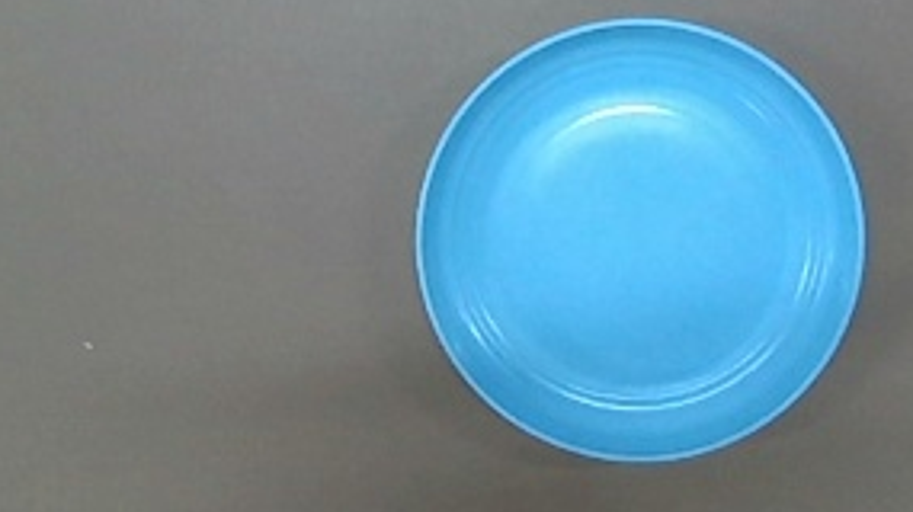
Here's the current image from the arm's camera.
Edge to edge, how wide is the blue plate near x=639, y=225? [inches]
7.7 in

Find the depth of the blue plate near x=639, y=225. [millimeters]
565 mm

